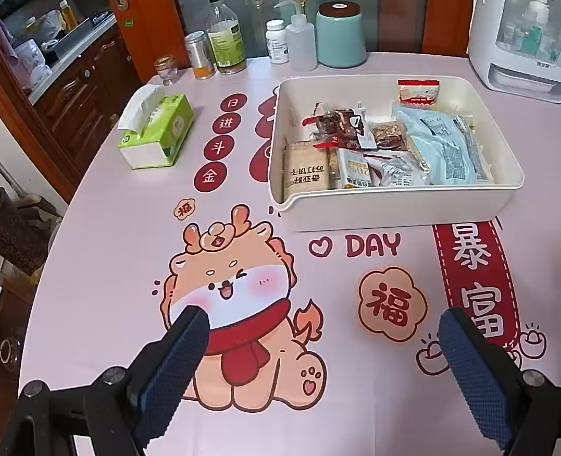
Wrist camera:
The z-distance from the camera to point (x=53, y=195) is 49 in.
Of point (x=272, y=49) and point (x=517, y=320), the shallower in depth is point (x=517, y=320).
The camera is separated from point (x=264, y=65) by 27 in.
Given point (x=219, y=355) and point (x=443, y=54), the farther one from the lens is point (x=443, y=54).
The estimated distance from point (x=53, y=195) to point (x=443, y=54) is 64 in.
